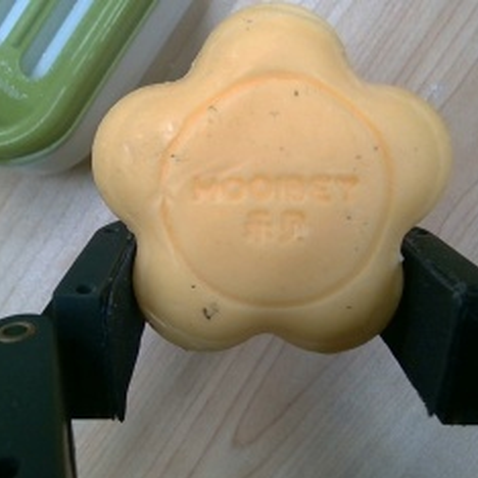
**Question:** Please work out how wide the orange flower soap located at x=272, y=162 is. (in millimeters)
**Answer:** Just about 54 millimeters.

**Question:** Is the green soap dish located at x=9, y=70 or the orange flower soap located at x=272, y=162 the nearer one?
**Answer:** It's the orange flower soap.

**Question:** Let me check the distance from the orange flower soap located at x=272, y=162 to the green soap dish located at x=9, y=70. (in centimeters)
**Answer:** roughly 11.0 centimeters

